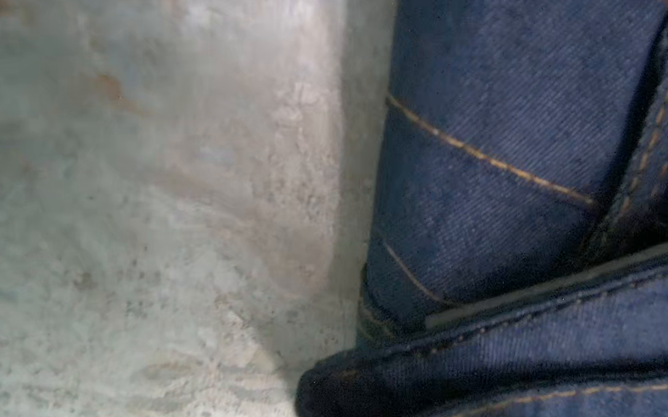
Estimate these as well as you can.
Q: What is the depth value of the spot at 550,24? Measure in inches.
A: It's 2.9 in away.
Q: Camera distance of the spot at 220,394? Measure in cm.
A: The camera is 14.3 cm from the spot at 220,394.
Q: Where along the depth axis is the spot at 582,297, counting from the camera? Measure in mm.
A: About 71 mm.
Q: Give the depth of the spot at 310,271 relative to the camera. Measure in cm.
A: It's 12.8 cm away.
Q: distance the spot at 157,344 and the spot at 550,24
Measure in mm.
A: They're about 133 mm apart.
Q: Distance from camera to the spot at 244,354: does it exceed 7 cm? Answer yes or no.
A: yes
